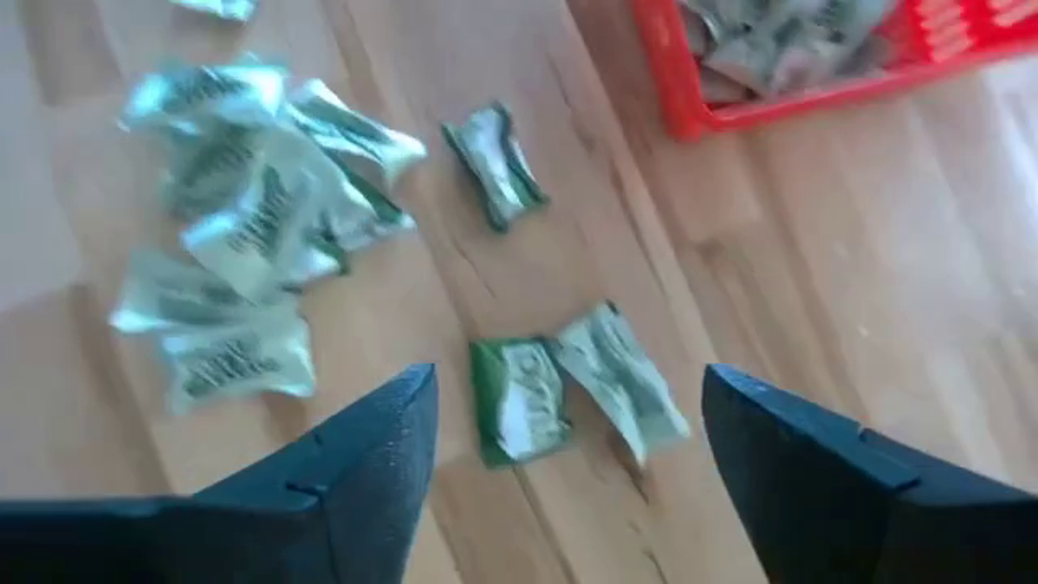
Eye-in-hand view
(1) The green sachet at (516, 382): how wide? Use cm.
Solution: About 3 centimetres.
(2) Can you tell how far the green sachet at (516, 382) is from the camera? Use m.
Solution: 0.21 metres.
